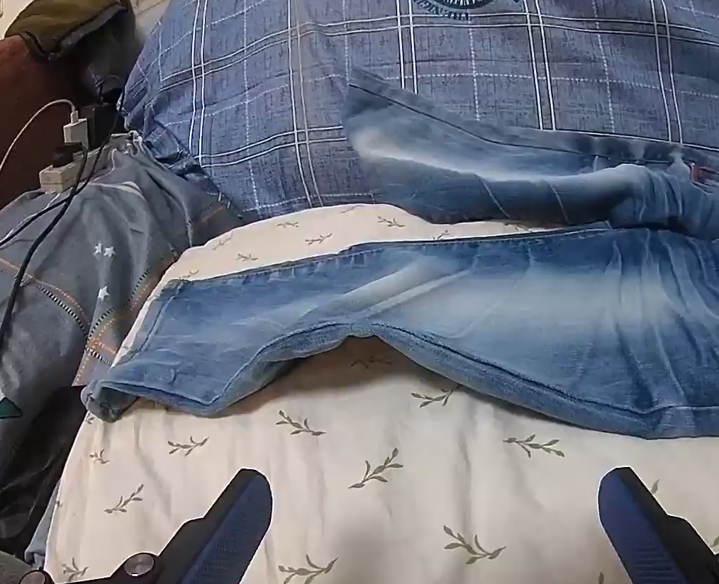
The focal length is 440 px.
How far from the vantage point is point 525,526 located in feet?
0.52

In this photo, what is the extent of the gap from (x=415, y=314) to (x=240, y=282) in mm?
162

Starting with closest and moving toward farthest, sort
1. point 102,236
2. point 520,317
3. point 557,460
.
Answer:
point 557,460 → point 520,317 → point 102,236

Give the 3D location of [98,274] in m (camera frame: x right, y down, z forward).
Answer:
(-0.288, -0.027, 0.422)

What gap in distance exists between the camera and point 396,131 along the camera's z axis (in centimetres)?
42.0

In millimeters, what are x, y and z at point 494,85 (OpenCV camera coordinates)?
(119, -199, 370)

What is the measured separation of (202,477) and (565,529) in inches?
7.62

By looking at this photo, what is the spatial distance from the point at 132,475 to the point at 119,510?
0.03 metres

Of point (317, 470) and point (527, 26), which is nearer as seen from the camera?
point (317, 470)

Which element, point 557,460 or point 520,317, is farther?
point 520,317

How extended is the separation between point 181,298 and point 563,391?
11.59 inches

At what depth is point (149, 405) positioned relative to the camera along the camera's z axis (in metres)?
0.28

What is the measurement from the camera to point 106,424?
10.99 inches

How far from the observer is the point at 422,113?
405mm

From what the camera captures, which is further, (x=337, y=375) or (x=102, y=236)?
(x=102, y=236)

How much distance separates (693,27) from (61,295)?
0.79 metres

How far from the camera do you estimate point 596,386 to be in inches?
7.67

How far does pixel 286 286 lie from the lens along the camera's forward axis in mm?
329

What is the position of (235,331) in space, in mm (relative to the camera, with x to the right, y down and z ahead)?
(-85, 25, 291)

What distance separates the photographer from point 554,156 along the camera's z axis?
1.170ft

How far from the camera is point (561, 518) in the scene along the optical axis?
6.12 inches

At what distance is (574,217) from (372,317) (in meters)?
0.22

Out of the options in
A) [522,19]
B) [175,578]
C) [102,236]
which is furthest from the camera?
[102,236]
